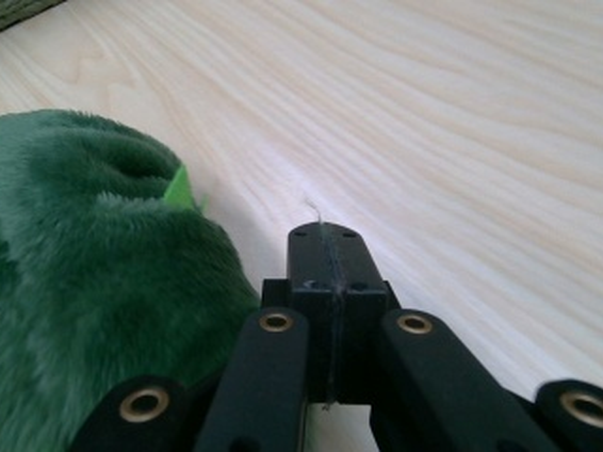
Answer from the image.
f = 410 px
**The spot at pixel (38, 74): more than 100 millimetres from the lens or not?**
yep

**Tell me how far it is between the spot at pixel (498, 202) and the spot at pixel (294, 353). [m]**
0.125 metres

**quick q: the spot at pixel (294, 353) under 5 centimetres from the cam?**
nope

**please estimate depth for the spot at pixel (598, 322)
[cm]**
13.2 centimetres

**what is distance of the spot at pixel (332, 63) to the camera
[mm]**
210 millimetres

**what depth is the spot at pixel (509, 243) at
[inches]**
5.8 inches

